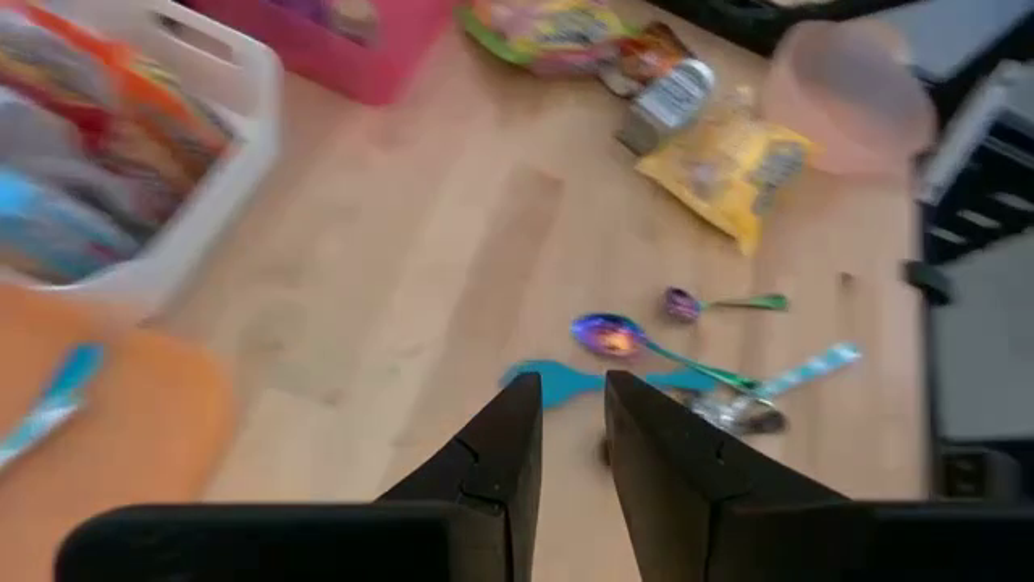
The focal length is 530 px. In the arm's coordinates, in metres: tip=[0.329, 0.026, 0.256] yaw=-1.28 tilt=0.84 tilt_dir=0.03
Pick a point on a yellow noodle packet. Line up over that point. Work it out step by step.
Yellow noodle packet: pixel (731, 160)
Where the gripper would land: (426, 499)
Gap right in the image ~ 0.236 m
Gap up in the image ~ 0.276 m
Image right, in the arm's axes = (cos(yaw), sin(yaw)) = (cos(-1.28), sin(-1.28)) = (0.287, -0.958)
Image up, in the arm's axes = (-sin(yaw), cos(yaw)) = (0.958, 0.287)
Move = gap right * image right + gap up * image up = 0.236 * (0.287, -0.958) + 0.276 * (0.958, 0.287) = (0.332, -0.147) m
Goal = tip + move = (0.329, 0.026) + (0.332, -0.147) = (0.661, -0.121) m
Length of the move = sqrt(0.332**2 + (-0.147)**2) = 0.363 m
Lined up before the move (within 0.02 m)? 0.363 >= 0.02, so no
